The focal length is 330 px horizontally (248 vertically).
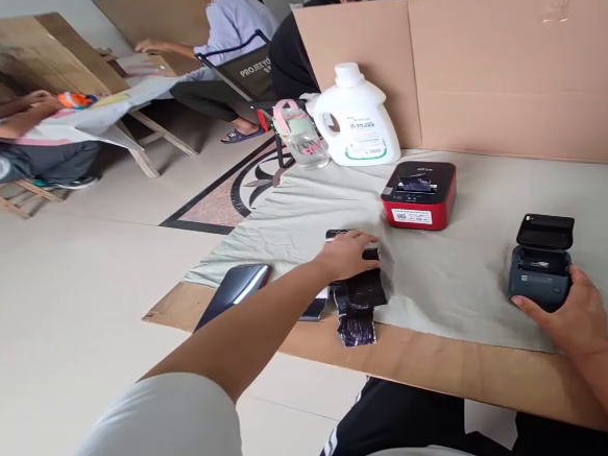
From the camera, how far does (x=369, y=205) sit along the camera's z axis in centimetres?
69.5

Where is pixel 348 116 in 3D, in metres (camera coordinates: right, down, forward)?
(0.093, -0.319, 0.694)

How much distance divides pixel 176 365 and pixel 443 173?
19.60 inches

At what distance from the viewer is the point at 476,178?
65.4cm

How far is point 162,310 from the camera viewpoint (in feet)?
2.23

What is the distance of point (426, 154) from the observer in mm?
757

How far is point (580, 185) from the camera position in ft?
1.80

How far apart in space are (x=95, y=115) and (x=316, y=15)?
1506 millimetres

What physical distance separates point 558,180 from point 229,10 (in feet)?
5.88

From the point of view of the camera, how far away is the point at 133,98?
187.2cm

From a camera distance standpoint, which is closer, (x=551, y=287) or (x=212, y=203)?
(x=551, y=287)

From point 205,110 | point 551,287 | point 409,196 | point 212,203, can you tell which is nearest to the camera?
point 551,287

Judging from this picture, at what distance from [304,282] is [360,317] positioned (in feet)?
0.43

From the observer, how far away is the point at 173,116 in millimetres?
2152

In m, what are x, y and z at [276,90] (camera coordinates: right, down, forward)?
(-0.107, -0.744, 1.391)

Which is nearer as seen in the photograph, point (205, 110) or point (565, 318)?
point (565, 318)

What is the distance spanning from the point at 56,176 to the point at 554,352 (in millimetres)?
2682

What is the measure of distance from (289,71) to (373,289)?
3.851 ft

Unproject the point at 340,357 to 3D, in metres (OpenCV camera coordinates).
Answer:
(0.055, 0.236, 0.479)

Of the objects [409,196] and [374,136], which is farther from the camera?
[374,136]

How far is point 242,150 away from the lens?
2.25 metres

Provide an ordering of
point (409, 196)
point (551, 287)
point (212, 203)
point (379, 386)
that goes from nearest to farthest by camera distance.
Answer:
point (551, 287)
point (379, 386)
point (409, 196)
point (212, 203)

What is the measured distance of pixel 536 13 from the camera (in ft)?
1.36
